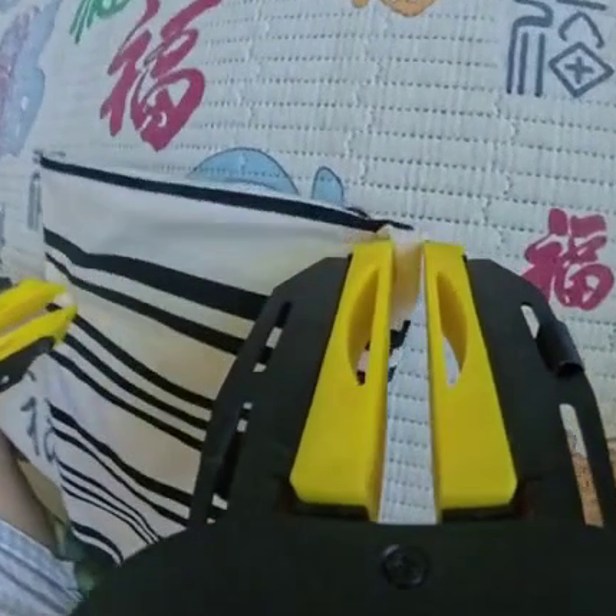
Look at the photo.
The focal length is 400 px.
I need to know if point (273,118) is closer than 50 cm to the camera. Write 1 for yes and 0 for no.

1

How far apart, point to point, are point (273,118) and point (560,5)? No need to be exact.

~15 cm

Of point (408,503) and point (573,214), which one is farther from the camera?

point (408,503)

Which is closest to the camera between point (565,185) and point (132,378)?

point (565,185)

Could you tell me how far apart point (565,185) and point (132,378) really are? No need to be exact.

~26 cm

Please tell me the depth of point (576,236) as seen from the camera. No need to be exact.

~14 cm

